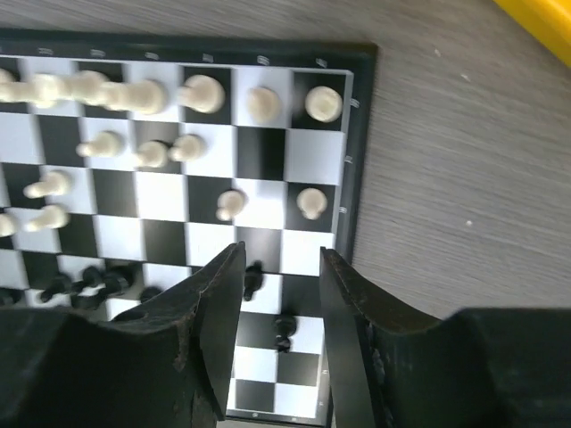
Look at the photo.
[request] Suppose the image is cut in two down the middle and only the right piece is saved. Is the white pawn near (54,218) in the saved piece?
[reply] No.
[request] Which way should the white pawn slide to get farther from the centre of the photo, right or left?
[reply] Left.
